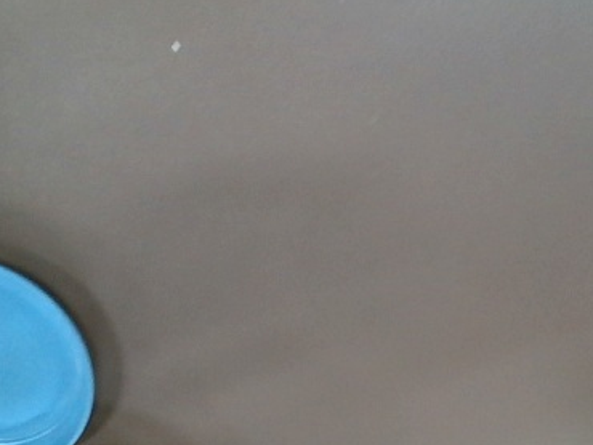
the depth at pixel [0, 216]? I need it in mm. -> 489
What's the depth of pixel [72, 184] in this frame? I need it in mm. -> 479
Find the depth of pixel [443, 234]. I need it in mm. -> 466
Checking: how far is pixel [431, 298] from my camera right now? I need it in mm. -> 480
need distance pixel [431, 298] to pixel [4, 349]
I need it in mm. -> 345
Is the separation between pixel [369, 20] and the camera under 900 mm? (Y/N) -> Y
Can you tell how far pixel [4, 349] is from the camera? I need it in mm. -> 510
